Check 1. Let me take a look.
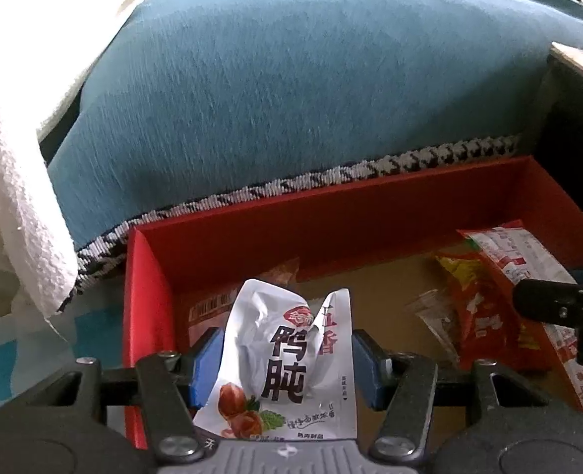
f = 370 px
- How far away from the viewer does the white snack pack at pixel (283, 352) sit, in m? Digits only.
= 0.140
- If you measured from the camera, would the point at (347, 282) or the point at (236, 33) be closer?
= point at (236, 33)
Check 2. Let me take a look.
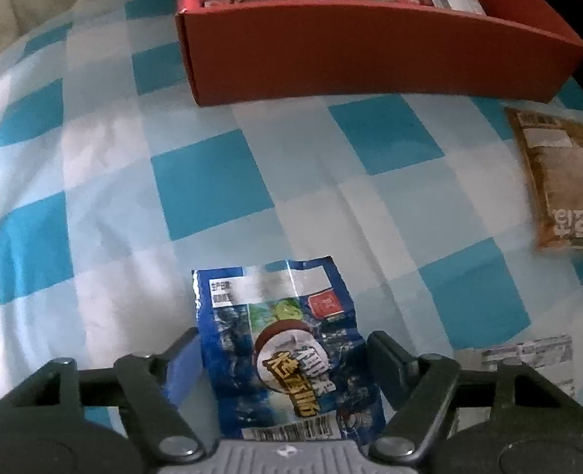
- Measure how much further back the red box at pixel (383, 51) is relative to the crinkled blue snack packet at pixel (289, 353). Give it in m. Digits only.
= 0.055
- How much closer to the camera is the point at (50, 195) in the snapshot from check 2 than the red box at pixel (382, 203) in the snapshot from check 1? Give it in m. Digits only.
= 0.041
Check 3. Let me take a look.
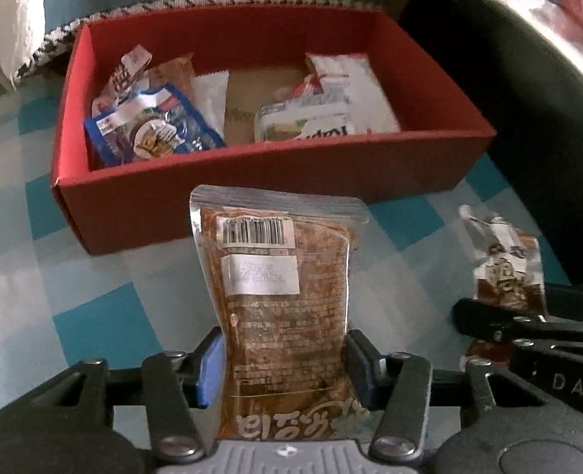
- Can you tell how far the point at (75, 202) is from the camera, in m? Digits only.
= 0.158
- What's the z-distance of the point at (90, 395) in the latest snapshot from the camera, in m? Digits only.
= 0.070
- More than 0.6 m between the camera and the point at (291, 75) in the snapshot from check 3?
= no
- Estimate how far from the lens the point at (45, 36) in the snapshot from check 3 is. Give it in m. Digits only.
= 0.211
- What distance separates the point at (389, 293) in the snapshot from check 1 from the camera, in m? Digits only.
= 0.235
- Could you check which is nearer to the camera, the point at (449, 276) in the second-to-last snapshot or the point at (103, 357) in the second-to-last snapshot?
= point at (103, 357) in the second-to-last snapshot
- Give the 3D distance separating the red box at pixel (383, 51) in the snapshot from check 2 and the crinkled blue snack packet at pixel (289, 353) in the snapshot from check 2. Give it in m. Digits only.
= 0.169
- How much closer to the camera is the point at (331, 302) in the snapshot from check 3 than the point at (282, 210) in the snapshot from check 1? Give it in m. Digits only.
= 0.056
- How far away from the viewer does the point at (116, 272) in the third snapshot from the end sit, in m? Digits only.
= 0.213
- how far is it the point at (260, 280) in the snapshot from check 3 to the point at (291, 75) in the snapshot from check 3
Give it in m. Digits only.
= 0.244
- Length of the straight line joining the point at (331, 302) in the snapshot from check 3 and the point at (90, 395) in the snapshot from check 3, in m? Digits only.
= 0.104
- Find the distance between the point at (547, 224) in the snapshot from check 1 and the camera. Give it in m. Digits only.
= 0.221
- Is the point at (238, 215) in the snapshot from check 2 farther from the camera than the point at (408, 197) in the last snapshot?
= no
